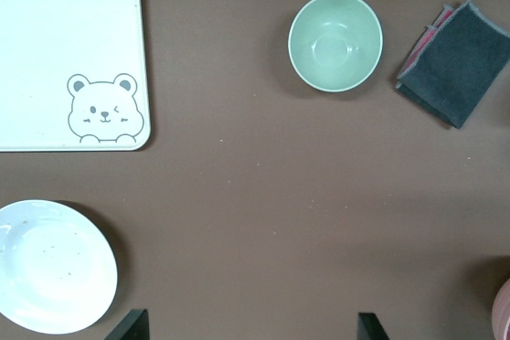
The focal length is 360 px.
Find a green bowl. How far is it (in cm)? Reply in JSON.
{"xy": [336, 32], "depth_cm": 48.4}
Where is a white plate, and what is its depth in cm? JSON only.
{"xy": [50, 265], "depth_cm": 57.6}
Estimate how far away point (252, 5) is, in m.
0.492
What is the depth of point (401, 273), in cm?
56.8
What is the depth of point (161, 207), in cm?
55.6
